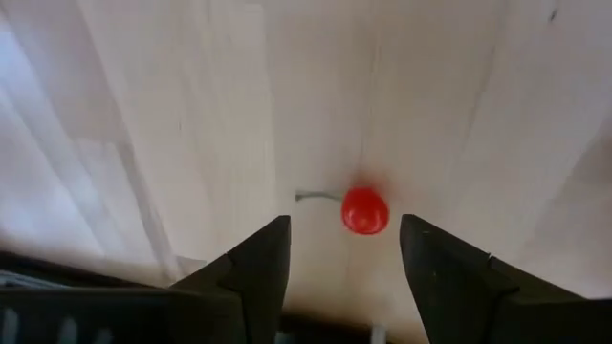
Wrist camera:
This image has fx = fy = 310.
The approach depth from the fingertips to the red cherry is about 43mm.
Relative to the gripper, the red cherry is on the right.
